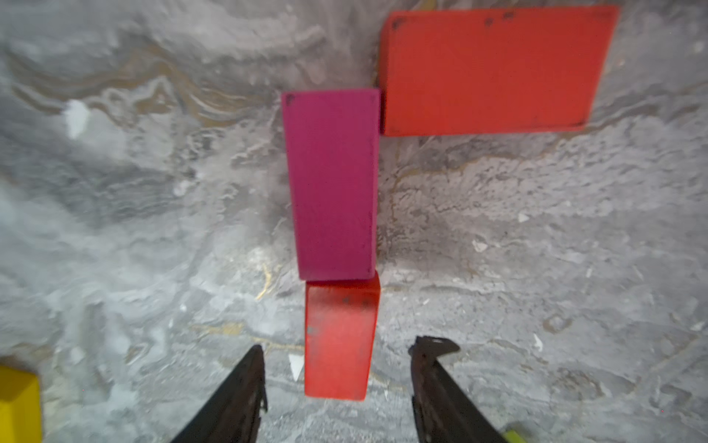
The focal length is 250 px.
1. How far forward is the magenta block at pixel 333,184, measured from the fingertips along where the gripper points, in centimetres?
1.2
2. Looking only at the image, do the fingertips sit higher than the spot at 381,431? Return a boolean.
true
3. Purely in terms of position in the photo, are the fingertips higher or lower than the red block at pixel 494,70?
lower
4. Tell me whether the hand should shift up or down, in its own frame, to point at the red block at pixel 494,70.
up
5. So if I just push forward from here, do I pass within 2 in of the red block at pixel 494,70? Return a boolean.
false
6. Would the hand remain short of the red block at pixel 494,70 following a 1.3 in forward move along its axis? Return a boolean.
false
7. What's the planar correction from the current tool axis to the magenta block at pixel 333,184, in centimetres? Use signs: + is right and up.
(-0.3, 6.2)
